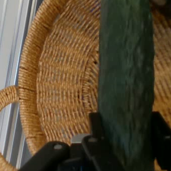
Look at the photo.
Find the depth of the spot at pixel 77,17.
~33 centimetres.
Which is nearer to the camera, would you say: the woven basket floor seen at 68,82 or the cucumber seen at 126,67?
The cucumber.
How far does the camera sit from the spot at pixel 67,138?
~33 centimetres.
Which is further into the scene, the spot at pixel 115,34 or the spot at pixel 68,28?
The spot at pixel 68,28.
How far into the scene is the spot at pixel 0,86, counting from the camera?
~46 centimetres.
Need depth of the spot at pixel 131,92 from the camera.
~16 centimetres.
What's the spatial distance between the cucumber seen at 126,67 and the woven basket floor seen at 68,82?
~19 centimetres.
